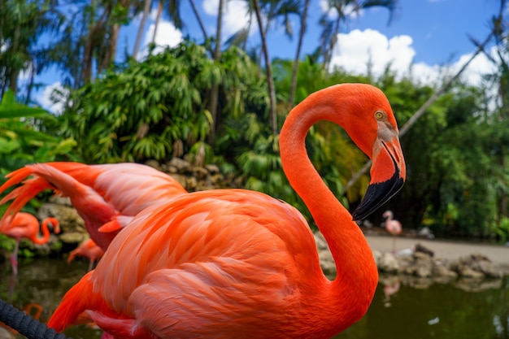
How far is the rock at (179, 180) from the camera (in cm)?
608.0
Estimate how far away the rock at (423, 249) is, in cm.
689.8
